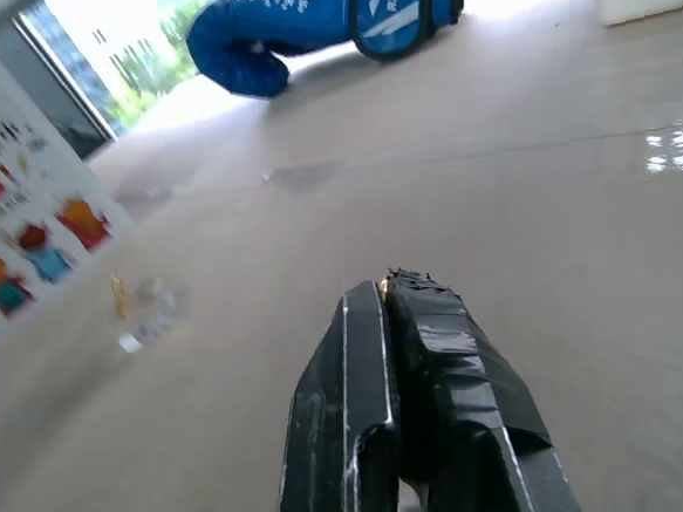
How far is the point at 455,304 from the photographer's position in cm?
8.1

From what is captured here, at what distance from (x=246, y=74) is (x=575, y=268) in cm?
41.2

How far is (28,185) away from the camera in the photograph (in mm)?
322

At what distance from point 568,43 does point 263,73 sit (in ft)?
1.000

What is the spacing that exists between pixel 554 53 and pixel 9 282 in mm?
414

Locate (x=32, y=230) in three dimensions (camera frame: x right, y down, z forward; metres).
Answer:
(-0.223, -0.019, 0.328)

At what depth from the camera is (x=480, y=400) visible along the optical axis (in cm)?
6.1

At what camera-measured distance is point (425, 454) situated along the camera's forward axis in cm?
6.3

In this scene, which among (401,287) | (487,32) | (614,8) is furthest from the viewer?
(487,32)

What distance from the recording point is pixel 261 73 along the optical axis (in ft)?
1.623

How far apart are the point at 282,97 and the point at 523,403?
526 millimetres

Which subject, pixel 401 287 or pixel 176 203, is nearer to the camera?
pixel 401 287

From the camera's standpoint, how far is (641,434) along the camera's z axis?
0.120 meters

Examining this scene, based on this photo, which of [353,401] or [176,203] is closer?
[353,401]

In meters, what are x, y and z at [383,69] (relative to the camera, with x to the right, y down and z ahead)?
(0.041, -0.184, 0.456)

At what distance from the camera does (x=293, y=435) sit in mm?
62

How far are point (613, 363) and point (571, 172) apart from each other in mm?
107

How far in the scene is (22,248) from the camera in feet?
1.069

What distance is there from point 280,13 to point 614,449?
1.509 feet

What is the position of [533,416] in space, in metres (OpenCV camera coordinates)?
(0.026, 0.022, 0.062)

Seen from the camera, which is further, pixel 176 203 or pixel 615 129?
pixel 176 203

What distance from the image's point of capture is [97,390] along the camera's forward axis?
242 millimetres

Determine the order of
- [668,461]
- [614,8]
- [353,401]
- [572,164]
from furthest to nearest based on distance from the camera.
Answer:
1. [614,8]
2. [572,164]
3. [668,461]
4. [353,401]
